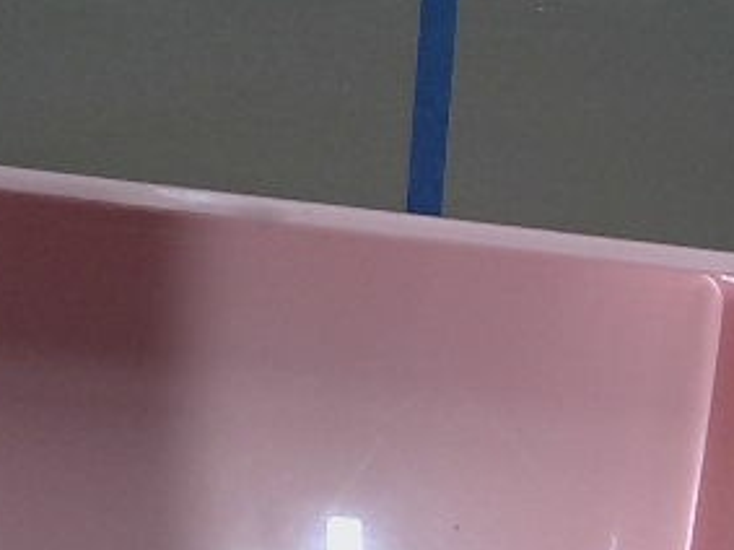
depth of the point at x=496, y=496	336 mm.
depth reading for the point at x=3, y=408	335 mm.
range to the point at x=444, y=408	334 mm.
